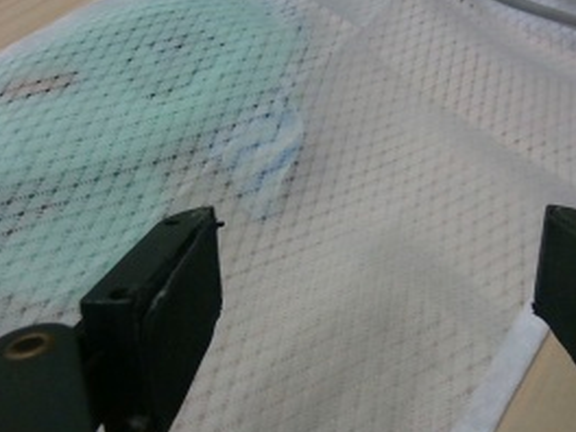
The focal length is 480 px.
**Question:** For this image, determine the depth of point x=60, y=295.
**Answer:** roughly 182mm

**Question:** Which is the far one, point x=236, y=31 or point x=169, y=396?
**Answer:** point x=236, y=31

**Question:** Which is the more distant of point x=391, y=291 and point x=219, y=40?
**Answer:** point x=219, y=40

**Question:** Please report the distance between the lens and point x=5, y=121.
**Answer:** roughly 209mm

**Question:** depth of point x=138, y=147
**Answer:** roughly 206mm

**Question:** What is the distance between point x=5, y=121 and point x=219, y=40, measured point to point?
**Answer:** roughly 99mm

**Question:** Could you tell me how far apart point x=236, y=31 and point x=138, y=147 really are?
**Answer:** roughly 81mm

